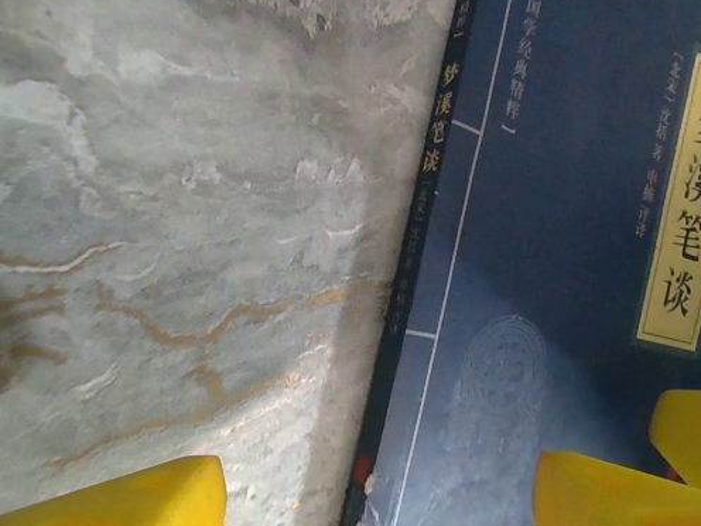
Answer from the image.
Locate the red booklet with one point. I don't see any red booklet in this image.
